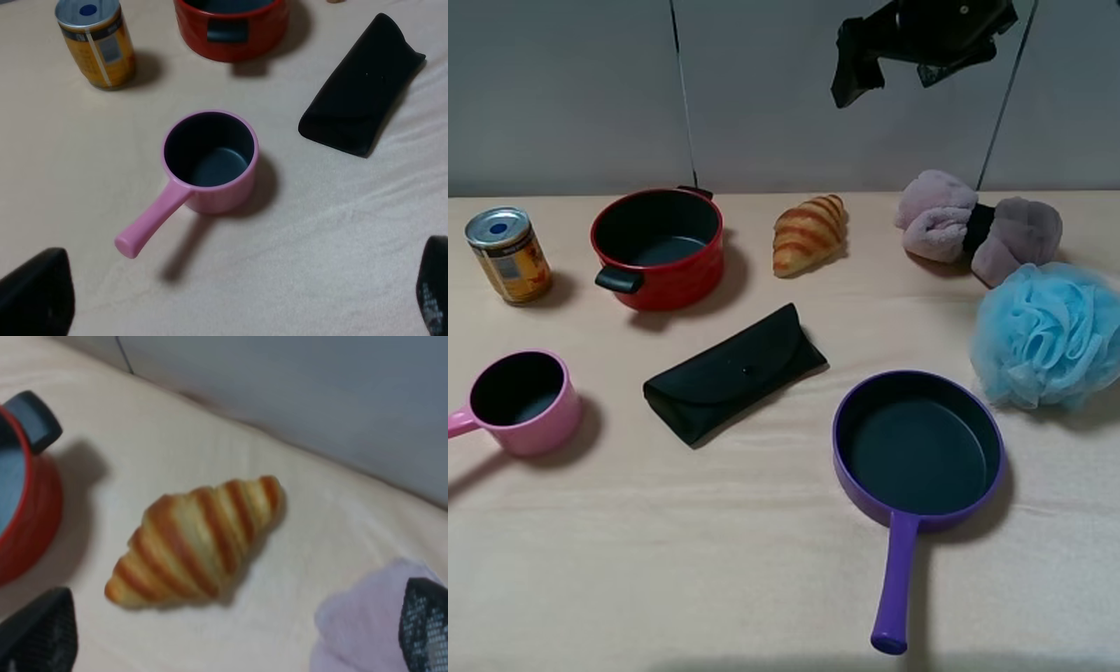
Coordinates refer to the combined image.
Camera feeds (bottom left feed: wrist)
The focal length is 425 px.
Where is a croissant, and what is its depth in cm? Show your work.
Position in the image: (200, 543)
Edge pixels: (147, 508), (239, 571)
Size in the image = sqrt((239 - 147)**2 + (571 - 508)**2) = 112 px
True size ~ 8.3 cm
Distance = focal length * true size / size in the image = 425 * 8.3 / 112 = 31.5 cm
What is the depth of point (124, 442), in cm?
37.1
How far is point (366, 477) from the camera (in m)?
0.357
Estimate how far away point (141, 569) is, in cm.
30.2
